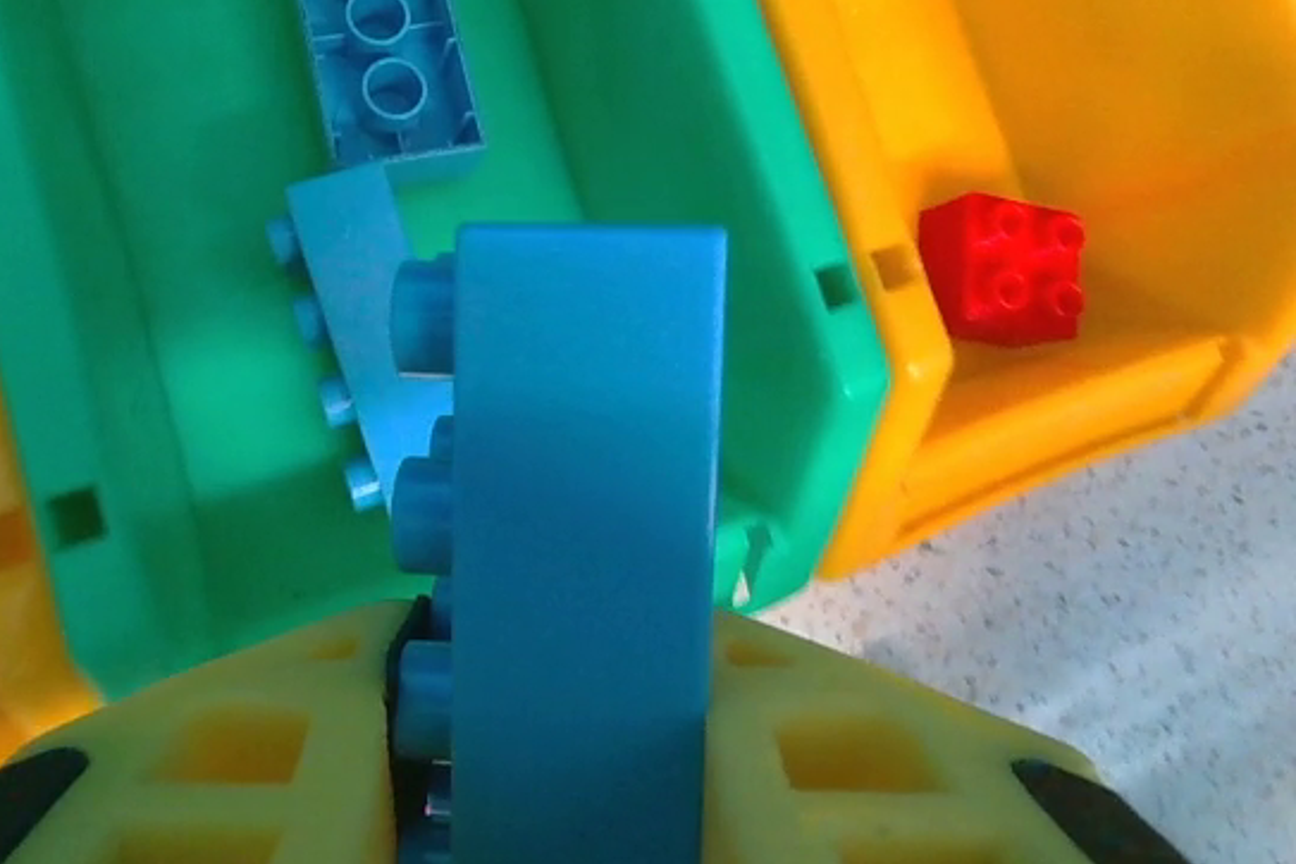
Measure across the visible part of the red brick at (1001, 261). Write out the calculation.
Actual span ≈ 3.5 cm
Edge pixels: (1001, 196), (1001, 344)
Span in the image = 344 - 196 = 148 px
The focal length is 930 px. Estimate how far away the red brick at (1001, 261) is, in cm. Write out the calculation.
Depth = focal length * actual span / span in the image = 930 * 3.5 / 148 = 22.0 cm
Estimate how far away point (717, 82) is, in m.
0.147
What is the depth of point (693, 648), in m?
0.067
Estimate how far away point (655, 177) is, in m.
0.177
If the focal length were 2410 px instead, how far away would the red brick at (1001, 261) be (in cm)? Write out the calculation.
Depth = focal length * actual span / span in the image = 2410 * 3.5 / 148 = 57.0 cm
